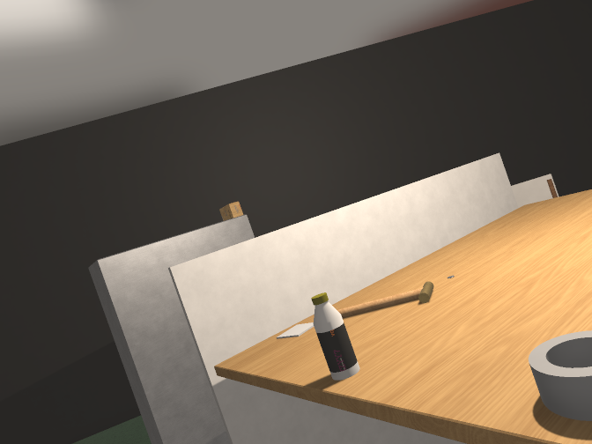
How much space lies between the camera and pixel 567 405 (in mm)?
438

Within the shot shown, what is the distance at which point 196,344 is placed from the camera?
4.068ft

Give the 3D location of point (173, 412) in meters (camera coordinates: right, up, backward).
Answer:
(-0.551, -0.868, -2.005)

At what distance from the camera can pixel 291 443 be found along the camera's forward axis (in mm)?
1321

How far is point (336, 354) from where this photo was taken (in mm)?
773

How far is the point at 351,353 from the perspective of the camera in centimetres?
78.2

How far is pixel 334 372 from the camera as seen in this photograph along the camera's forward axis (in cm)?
78.1

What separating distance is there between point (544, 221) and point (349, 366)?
114.8cm

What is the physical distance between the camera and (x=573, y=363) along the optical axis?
0.51 metres

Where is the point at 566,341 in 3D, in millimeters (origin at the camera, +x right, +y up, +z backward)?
(327, -145, -505)

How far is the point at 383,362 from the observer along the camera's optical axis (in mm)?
782

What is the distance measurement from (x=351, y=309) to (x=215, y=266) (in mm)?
423

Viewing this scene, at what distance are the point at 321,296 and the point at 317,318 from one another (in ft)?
0.13

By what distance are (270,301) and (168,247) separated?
93.5 centimetres

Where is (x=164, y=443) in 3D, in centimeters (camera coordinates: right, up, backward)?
(-58.2, -98.4, -196.1)

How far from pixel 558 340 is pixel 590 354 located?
1.43 inches

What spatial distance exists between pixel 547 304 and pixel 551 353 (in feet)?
1.01

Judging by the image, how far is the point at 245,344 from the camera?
1307mm
